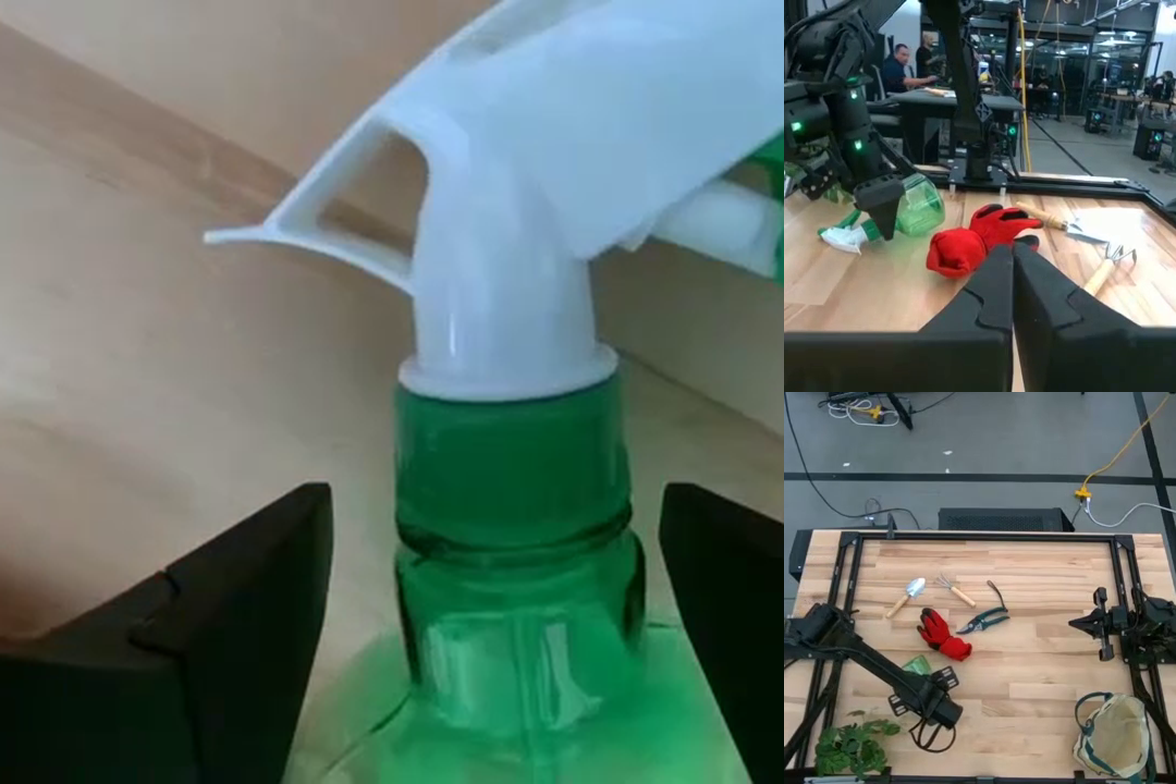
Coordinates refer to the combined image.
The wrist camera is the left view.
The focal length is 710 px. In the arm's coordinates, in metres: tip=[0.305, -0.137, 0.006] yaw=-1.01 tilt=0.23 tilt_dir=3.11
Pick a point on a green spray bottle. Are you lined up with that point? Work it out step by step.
Green spray bottle: at (503, 524)
Going straight down, the gripper lands at: (505, 522)
Gap right in the image ≈ 0.001 m
Gap up in the image ≈ 0.016 m
Image right, in the arm's axes = (cos(yaw), sin(yaw)) = (cos(-1.01), sin(-1.01)) = (0.532, -0.847)
Image up, in the arm's axes = (-sin(yaw), cos(yaw)) = (0.847, 0.532)
Move = gap right × image right + gap up × image up = 0.001 × (0.532, -0.847) + 0.016 × (0.847, 0.532) = (0.014, 0.008) m
New position = tip + move = (0.305, -0.137) + (0.014, 0.008) = (0.319, -0.129) m
Length of the move = √(0.014² + 0.008²) = 0.016 m
Lined up (within 0.02 m)? 0.016 < 0.02, so yes
